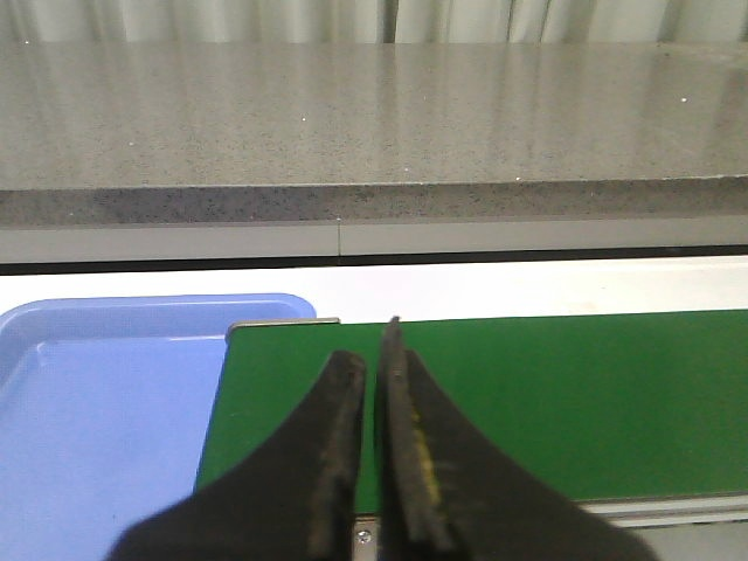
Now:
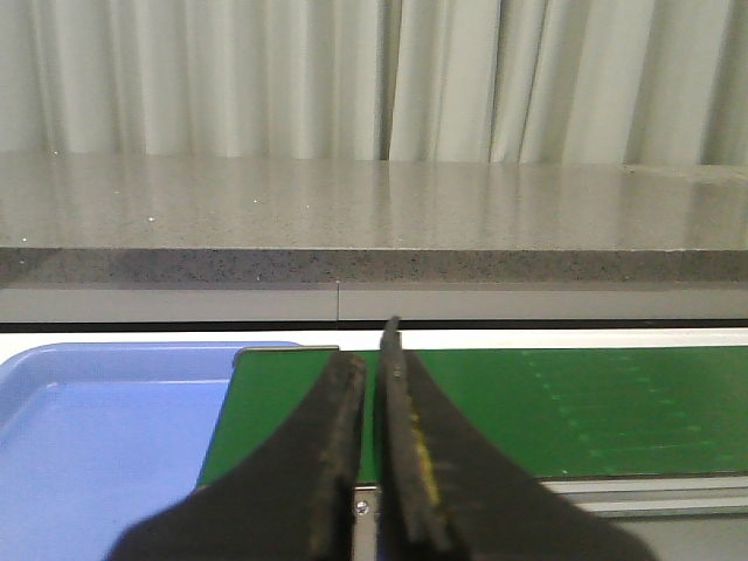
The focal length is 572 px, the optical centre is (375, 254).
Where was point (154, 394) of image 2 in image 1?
[149, 354]
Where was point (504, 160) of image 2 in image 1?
[524, 39]
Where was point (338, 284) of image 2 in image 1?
[338, 221]
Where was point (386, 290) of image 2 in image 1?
[390, 225]
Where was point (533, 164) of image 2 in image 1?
[556, 46]
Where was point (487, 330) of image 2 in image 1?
[499, 263]
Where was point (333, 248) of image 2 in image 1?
[332, 183]
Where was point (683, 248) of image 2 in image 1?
[720, 174]
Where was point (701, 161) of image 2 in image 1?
[745, 36]
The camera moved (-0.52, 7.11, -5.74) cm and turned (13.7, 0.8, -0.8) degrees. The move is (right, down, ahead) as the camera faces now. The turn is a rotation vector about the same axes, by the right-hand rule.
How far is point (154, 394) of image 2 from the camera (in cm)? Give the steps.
Match in image 1: (149, 354)
Lens distortion: small
Corrected for the turn = (149, 354) rotated by (-13.7, -0.8, 0.8) degrees = (120, 502)
Disparity in y = 502 - 394 = 108 px
Pixels from centre = 502 - 254 = 248 px
Depth = (focal length * move down - pixels from centre * move ahead) / disparity = (572 * 7.11 - 248 * (-5.74)) / 108 = (4066.92 - (-1423.52)) / 108 = 5490.44 / 108 = 50.8 cm
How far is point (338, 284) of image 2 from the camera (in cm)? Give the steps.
Match in image 1: (338, 221)
Lens distortion: small
Corrected for the turn = (338, 221) rotated by (-13.7, -0.8, 0.8) degrees = (329, 358)
Disparity in y = 358 - 284 = 74 px
Pixels from centre = 358 - 254 = 104 px
Depth = (focal length * move down - pixels from centre * move ahead) / disparity = (572 * 7.11 - 104 * (-5.74)) / 74 = (4066.92 - (-596.96)) / 74 = 4663.88 / 74 = 63.0 cm
